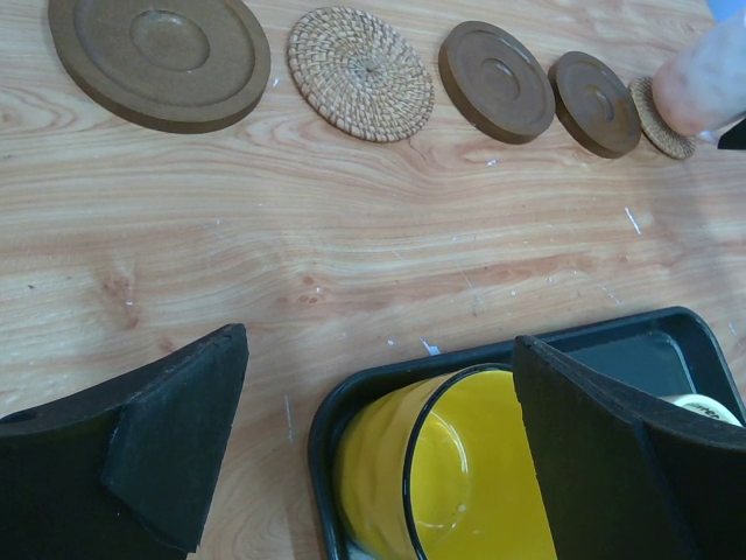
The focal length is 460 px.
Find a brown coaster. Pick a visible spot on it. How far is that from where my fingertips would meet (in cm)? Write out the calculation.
Where the fingertips would meet: at (377, 340), depth ≈ 14.9 cm
Brown coaster: at (171, 64), depth ≈ 24.6 cm
Ahead = object depth − fingertip depth = 24.6 − 14.9 = 9.7 cm
Right of the fingertips ≈ -11.3 cm
Down from the fingertips ≈ -13.8 cm
Straight-line distance = √(ahead² + right² + down²) = √(9.7² + (-11.3)² + (-13.8)²) = 20.3 cm
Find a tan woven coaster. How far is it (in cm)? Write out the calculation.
Location: (677, 146)
Opposite edges: (632, 83), (683, 159)
Size in pixels = √((683 − 632)² + (159 − 83)²) = 92 px
Physical size ≈ 9.6 cm
Depth = focal length × physical size ÷ size in pixels = 460 × 9.6 ÷ 92 = 48.0 cm
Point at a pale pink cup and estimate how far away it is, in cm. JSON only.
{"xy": [697, 86], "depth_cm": 41.4}
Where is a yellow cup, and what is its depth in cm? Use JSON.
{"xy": [436, 475], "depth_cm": 23.8}
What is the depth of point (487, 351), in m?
0.260
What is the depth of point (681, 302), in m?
0.396
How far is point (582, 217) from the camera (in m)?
0.371
